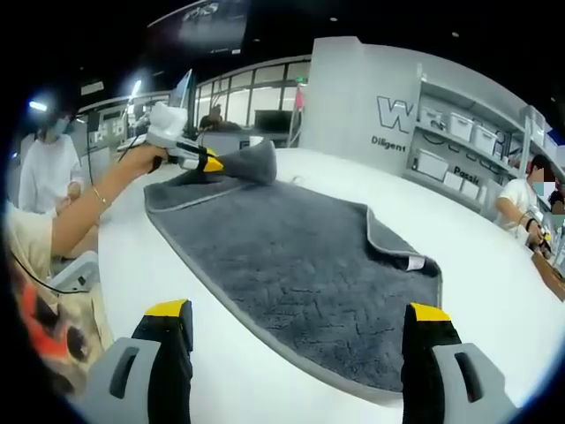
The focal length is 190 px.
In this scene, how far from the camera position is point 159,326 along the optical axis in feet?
0.198

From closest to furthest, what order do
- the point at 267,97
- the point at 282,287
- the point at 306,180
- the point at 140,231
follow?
the point at 282,287 < the point at 140,231 < the point at 306,180 < the point at 267,97

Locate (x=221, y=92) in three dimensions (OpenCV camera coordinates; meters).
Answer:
(-2.133, -3.791, 4.287)

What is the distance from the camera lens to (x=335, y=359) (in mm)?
123

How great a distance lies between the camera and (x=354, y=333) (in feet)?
0.479

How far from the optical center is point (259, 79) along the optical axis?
3.493 m

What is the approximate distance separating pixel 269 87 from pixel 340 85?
2027 millimetres

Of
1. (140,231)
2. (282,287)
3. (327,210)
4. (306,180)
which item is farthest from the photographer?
(306,180)

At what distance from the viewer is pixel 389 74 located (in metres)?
1.772

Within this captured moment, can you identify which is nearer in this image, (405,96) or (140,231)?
(140,231)

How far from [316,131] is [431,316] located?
298.2 centimetres

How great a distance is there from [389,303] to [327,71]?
312.5cm

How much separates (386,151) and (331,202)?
2.435 meters

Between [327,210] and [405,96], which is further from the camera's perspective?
[405,96]

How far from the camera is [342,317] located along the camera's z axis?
162mm

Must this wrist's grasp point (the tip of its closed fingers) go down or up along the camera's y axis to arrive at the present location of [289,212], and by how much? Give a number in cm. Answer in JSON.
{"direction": "up", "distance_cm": 6.9}

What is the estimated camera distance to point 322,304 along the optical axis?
6.96 inches

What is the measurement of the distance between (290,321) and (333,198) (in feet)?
1.057

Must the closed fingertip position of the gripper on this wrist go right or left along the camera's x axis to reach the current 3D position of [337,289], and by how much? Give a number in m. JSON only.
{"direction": "right", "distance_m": 0.039}

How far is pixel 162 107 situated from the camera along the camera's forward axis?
0.217 meters

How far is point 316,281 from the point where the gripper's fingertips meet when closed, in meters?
0.080

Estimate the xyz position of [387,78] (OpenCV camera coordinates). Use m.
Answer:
(1.344, -2.012, 1.815)

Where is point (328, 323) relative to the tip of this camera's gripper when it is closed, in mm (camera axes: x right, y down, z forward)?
(23, 43, 28)

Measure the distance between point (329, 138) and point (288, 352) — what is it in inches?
114.34

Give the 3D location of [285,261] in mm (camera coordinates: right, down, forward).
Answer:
(-9, 51, 230)

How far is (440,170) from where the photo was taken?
1631 mm
